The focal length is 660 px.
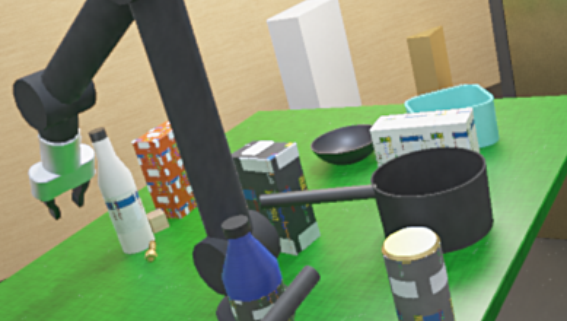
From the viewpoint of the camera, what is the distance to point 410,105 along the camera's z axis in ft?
4.414

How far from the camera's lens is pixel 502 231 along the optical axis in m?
0.957

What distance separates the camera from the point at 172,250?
3.860 ft

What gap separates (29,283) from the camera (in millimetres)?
1200

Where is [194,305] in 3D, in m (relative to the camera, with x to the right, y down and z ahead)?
(-0.132, 0.215, 0.985)

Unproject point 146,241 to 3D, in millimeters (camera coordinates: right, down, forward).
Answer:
(-249, 147, 1209)

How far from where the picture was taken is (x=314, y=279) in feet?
2.320

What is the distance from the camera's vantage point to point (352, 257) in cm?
99.7

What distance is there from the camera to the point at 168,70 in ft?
2.460

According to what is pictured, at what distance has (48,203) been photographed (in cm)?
107.1

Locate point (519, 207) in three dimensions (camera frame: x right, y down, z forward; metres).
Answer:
(0.357, 0.072, 1.005)

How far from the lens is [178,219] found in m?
1.295
